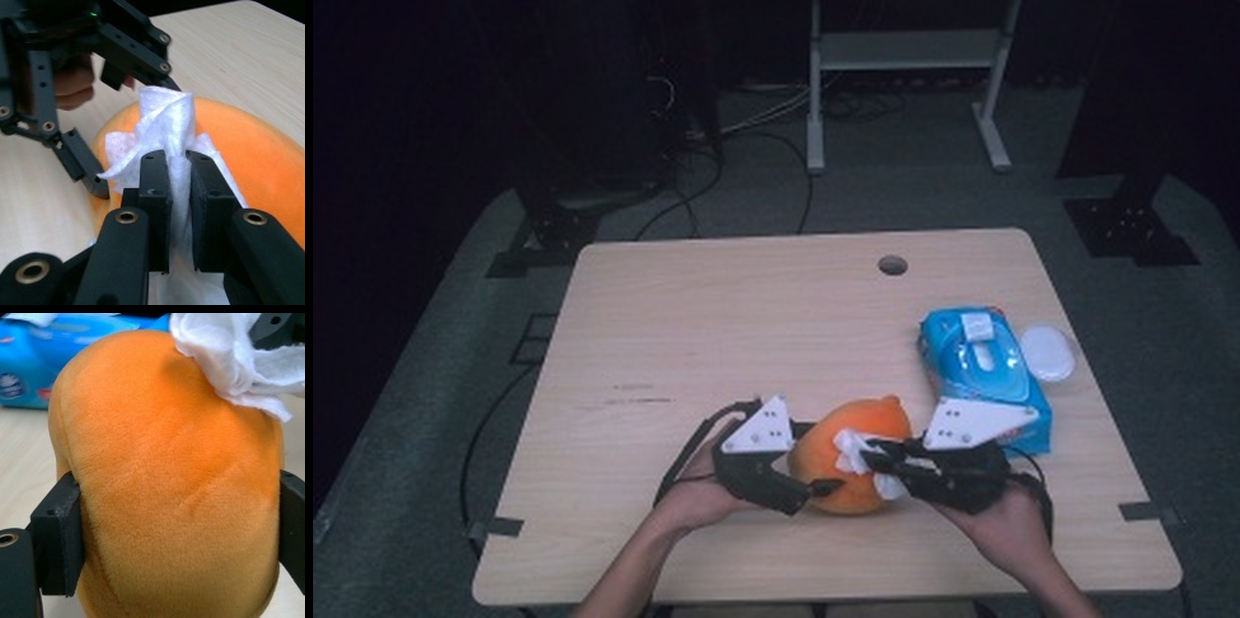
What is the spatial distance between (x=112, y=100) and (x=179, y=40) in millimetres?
206

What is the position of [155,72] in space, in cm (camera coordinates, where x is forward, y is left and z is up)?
(16.8, -0.2, 4.9)

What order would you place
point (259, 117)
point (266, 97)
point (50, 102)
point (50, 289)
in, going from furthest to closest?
point (266, 97) > point (259, 117) > point (50, 102) > point (50, 289)

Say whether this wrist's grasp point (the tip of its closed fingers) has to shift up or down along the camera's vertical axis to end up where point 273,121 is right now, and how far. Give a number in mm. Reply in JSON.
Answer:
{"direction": "up", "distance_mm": 45}

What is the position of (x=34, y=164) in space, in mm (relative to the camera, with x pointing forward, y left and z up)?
(283, 121, -12)

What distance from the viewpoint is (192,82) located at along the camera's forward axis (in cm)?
39.3

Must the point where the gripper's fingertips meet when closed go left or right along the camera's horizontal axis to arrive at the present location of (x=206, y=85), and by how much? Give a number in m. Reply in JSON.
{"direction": "right", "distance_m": 0.069}

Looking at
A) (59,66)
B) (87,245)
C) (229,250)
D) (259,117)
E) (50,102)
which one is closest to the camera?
(229,250)

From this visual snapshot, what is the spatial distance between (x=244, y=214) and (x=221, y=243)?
11 millimetres

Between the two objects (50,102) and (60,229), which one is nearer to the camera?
(50,102)

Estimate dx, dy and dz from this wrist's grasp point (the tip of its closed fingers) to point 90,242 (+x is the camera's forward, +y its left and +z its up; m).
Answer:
(0.109, 0.056, -0.066)

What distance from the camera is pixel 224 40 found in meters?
0.487

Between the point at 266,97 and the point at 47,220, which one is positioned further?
the point at 266,97

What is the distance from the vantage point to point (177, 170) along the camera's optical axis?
0.091 metres

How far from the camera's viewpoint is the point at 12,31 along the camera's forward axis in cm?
15.5

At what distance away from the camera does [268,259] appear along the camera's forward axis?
0.053 m

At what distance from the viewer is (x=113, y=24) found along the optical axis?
183 mm

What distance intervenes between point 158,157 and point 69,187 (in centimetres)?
19.3

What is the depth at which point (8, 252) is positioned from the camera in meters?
0.219

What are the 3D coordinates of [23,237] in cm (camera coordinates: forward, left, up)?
(22.8, 10.8, -7.1)

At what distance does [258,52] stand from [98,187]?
420mm

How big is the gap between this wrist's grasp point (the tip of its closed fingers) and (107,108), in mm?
253

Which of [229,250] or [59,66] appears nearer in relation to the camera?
[229,250]

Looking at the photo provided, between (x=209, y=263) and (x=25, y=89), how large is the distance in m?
0.145

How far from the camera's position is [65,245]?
0.735 feet

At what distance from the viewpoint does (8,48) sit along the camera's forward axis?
15.5 centimetres
